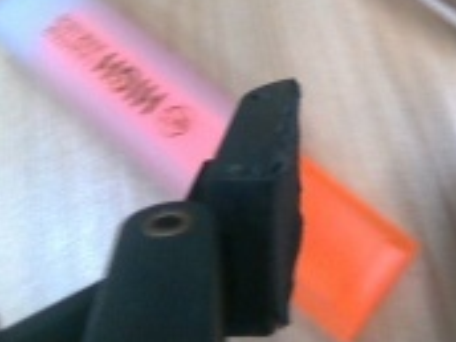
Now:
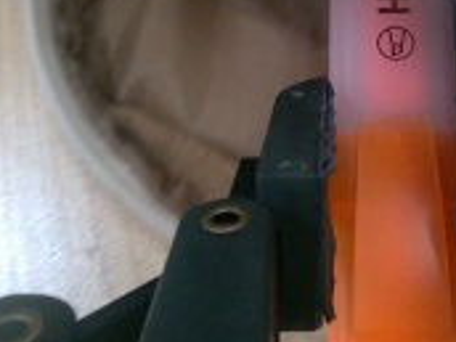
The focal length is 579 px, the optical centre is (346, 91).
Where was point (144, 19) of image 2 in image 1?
out of view
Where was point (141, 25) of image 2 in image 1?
out of view
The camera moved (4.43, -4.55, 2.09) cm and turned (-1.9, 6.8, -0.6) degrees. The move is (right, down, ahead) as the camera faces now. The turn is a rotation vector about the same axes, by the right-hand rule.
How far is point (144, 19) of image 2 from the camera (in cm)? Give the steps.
Match in image 1: out of view, so can't triangulate
Depth: about 12.9 cm
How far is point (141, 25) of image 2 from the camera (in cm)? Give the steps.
Match in image 1: out of view, so can't triangulate
Depth: about 12.9 cm
